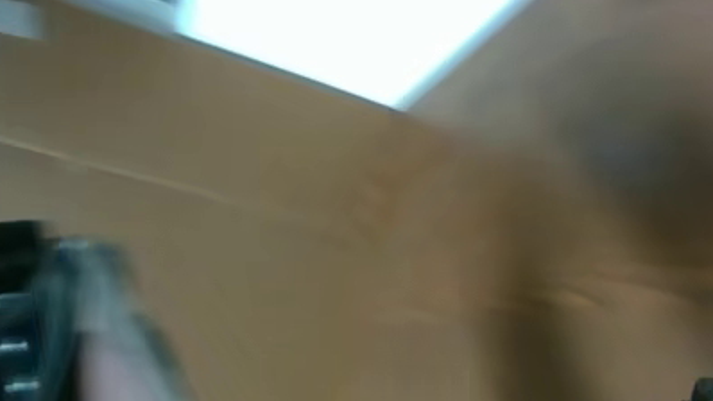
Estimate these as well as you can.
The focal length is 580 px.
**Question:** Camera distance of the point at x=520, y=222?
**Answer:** Roughly 0.503 m from the viewpoint.

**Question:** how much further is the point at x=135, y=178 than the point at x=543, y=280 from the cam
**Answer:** Just about 0.339 m.

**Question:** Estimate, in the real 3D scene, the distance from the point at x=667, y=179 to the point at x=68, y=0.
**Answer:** 0.762 m

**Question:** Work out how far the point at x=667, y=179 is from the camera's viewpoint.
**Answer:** I'd estimate 0.359 m.

